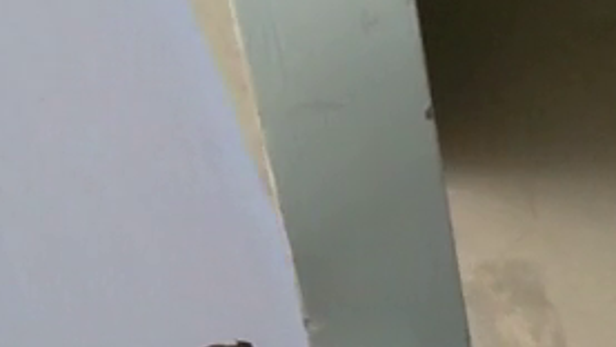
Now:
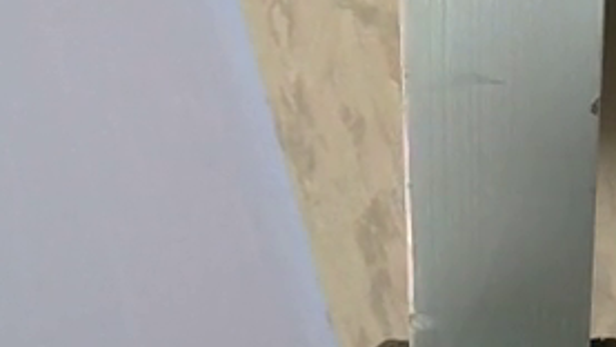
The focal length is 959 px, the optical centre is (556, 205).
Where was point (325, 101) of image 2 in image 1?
hidden
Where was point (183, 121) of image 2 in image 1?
[171, 180]
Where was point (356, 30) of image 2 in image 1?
hidden
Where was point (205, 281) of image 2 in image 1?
[209, 332]
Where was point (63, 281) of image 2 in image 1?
out of view
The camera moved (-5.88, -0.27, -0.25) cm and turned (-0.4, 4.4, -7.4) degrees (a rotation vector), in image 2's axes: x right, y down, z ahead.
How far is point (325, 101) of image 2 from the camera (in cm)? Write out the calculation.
Same point in image 1: hidden, so can't triangulate
Depth ≈ 55.0 cm
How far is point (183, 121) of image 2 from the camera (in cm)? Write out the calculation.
Same point in image 1: (171, 180)
Lens distortion: small
Without the rotation = (171, 180) rotated by (0.4, -4.4, 7.4) degrees = (90, 116)
Disparity in x = 90 − 183 = -93 px
Pixels from centre = 90 − 556 = -466 px
Depth = (focal length × move right − pixels from centre × move ahead) / disparity = (959 × (-5.88) − (-466) × (-0.25)) / (-93) = (-5638.92 − 116.5) / (-93) = -5755.42 / (-93) = 61.9 cm
